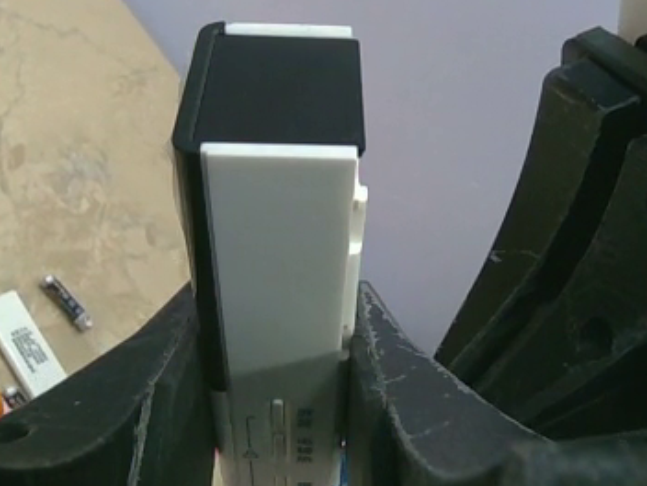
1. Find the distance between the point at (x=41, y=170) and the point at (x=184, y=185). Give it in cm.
About 47.5 centimetres
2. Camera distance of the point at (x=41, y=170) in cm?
About 51.9 centimetres
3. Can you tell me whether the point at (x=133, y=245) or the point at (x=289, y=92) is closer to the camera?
The point at (x=289, y=92)
